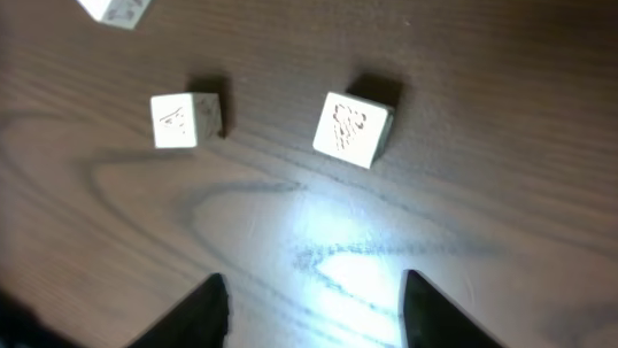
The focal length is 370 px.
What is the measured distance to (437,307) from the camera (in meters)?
0.07

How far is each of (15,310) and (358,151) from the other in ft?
1.24

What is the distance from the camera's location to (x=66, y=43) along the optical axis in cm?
27.0

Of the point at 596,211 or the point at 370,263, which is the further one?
the point at 370,263

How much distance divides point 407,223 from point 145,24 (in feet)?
0.69

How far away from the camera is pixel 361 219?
21.6cm

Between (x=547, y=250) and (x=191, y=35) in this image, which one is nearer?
(x=547, y=250)

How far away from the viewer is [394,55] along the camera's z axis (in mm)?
193

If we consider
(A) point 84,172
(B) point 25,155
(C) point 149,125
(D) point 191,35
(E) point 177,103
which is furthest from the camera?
(B) point 25,155

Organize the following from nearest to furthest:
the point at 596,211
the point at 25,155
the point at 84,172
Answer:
the point at 596,211 → the point at 84,172 → the point at 25,155

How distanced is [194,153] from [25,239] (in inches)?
8.18

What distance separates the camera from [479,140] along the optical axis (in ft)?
0.61

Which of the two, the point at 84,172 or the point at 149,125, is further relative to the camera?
the point at 84,172

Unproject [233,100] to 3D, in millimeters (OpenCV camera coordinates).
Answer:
(-47, -46, 230)

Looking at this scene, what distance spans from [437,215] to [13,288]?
0.39 metres

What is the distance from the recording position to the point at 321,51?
20.6cm

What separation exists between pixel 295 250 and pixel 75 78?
208mm

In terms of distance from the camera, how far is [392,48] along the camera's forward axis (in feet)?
0.63

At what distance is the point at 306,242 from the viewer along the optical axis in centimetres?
23.1

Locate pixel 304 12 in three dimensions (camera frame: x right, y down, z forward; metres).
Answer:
(-0.002, -0.090, 0.205)

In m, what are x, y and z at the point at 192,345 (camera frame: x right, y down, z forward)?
(-0.021, 0.032, 0.069)

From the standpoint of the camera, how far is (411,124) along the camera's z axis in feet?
0.64

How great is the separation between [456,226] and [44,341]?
1.251 feet
